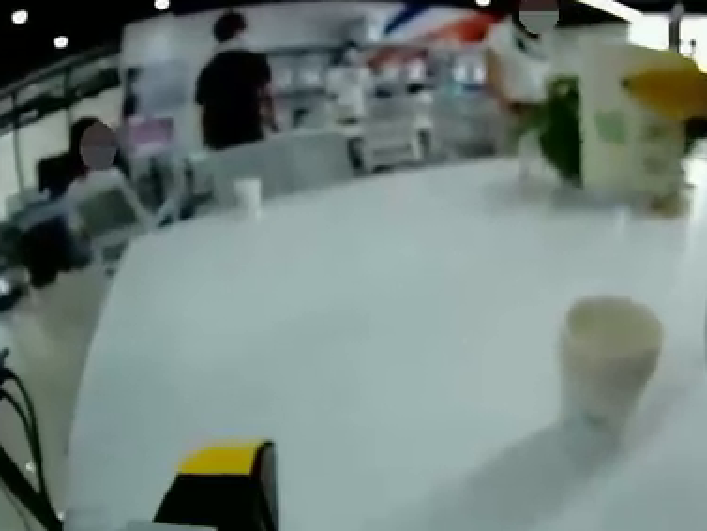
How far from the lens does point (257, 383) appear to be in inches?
16.87

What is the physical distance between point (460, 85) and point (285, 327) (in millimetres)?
7005

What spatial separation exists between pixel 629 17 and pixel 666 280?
692.5cm

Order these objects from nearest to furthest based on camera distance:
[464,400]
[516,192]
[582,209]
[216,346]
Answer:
[464,400], [216,346], [582,209], [516,192]

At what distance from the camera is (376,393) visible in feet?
1.26

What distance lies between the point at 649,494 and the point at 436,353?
266 mm

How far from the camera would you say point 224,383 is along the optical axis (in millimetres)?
435

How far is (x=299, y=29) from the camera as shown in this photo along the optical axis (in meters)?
5.29

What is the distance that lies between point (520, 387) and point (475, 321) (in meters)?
0.13

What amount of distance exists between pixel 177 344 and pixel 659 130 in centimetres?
58.1

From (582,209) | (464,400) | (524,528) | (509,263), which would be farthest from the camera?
(582,209)

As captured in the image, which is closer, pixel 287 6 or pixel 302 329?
pixel 302 329

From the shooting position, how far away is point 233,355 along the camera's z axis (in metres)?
0.48

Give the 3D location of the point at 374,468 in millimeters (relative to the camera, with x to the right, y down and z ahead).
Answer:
(7, 163, 299)

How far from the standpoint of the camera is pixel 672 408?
0.26 m

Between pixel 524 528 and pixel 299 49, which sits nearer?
pixel 524 528

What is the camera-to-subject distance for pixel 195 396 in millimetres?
419

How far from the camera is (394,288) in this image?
1.917ft

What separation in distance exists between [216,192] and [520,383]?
117.5 cm

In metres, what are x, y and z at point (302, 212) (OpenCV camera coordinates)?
(-0.136, -0.133, 1.035)

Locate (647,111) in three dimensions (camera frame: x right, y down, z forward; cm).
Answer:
(13.9, -8.1, 14.8)

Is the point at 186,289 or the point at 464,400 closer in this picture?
the point at 464,400

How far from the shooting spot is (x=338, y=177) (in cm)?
141.5
